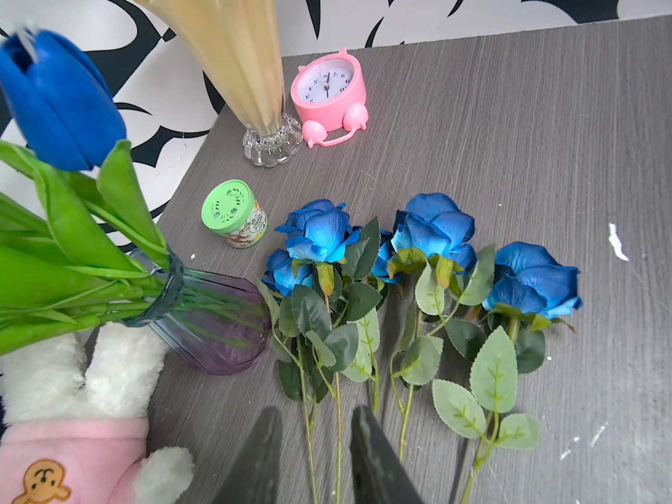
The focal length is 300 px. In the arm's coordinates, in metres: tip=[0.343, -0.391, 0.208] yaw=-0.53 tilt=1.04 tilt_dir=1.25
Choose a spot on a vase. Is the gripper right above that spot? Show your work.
Vase: at (209, 314)
Spot straight below the gripper: (388, 436)
Offset right in the image ≈ -0.121 m
Offset up in the image ≈ 0.080 m
Image right, in the arm's axes = (cos(yaw), sin(yaw)) = (cos(-0.53), sin(-0.53)) = (0.863, -0.506)
Image up, in the arm's axes = (-sin(yaw), cos(yaw)) = (0.506, 0.863)
Move = offset right × image right + offset up × image up = -0.121 × (0.863, -0.506) + 0.080 × (0.506, 0.863) = (-0.064, 0.130) m
Goal = tip + move = (0.343, -0.391) + (-0.064, 0.130) = (0.279, -0.261) m
Length of the move = √((-0.064)² + 0.130²) = 0.145 m
Lined up (within 0.02 m)? 0.145 ≥ 0.02, so no
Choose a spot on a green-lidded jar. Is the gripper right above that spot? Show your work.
Green-lidded jar: at (233, 213)
Spot straight below the gripper: (388, 436)
Offset right in the image ≈ -0.146 m
Offset up in the image ≈ 0.218 m
Image right, in the arm's axes = (cos(yaw), sin(yaw)) = (cos(-0.53), sin(-0.53)) = (0.863, -0.506)
Image up, in the arm's axes = (-sin(yaw), cos(yaw)) = (0.506, 0.863)
Move = offset right × image right + offset up × image up = -0.146 × (0.863, -0.506) + 0.218 × (0.506, 0.863) = (-0.016, 0.262) m
Goal = tip + move = (0.343, -0.391) + (-0.016, 0.262) = (0.327, -0.129) m
Length of the move = √((-0.016)² + 0.262²) = 0.262 m
Lined up (within 0.02 m)? 0.262 ≥ 0.02, so no
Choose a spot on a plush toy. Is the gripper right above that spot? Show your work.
Plush toy: at (67, 477)
Spot straight below the gripper: (388, 436)
Offset right in the image ≈ -0.256 m
Offset up in the image ≈ -0.027 m
Image right, in the arm's axes = (cos(yaw), sin(yaw)) = (cos(-0.53), sin(-0.53)) = (0.863, -0.506)
Image up, in the arm's axes = (-sin(yaw), cos(yaw)) = (0.506, 0.863)
Move = offset right × image right + offset up × image up = -0.256 × (0.863, -0.506) + (-0.027) × (0.506, 0.863) = (-0.235, 0.106) m
Goal = tip + move = (0.343, -0.391) + (-0.235, 0.106) = (0.108, -0.285) m
Length of the move = √((-0.235)² + 0.106²) = 0.258 m
Lined up (within 0.02 m)? 0.258 ≥ 0.02, so no
